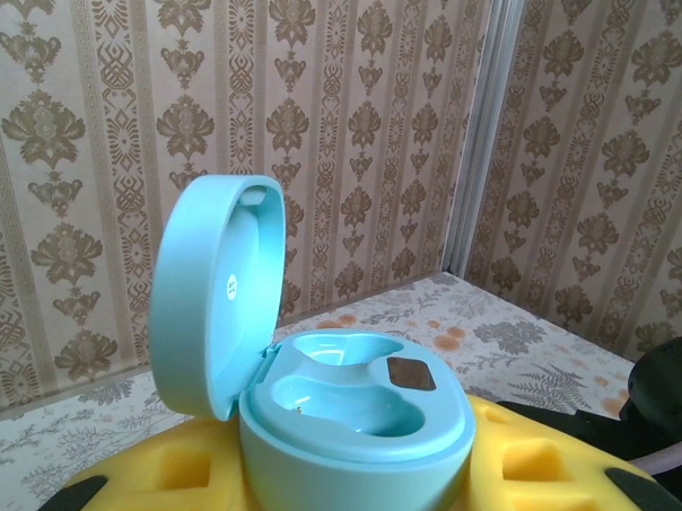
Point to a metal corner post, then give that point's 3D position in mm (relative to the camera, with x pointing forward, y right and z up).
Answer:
(483, 115), at (837, 273, 267)

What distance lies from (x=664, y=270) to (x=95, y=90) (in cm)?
80.5

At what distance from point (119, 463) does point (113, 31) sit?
1.644 ft

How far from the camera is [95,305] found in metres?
0.530

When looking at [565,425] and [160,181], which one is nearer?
[565,425]

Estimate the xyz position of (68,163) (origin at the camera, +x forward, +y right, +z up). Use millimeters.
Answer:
(462, -286, 97)

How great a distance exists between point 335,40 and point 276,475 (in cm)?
63.9

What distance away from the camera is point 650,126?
25.53 inches

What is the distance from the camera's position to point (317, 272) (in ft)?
2.441

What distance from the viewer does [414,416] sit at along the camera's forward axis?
70 mm

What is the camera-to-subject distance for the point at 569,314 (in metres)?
0.799

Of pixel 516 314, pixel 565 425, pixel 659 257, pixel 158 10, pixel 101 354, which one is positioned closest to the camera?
pixel 565 425

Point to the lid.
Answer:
(217, 297)

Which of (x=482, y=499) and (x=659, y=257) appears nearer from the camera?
(x=482, y=499)

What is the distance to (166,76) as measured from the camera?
49.1 centimetres

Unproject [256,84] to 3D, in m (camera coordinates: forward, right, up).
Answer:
(0.560, -0.107, 0.217)

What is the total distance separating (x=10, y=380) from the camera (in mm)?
499

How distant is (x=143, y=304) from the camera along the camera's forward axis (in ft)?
1.865

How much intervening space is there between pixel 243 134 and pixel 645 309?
0.676 metres
